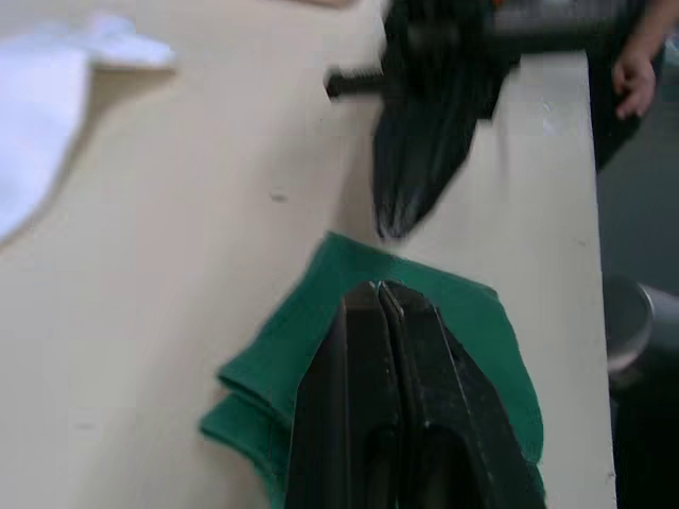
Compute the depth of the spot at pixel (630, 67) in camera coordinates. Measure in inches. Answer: 35.0
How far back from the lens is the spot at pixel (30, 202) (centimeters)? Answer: 19.8
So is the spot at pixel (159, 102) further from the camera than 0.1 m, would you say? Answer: Yes.
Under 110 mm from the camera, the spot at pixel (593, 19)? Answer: No.
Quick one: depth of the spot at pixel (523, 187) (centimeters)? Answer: 23.8
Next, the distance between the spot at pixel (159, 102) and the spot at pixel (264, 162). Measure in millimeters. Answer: 83
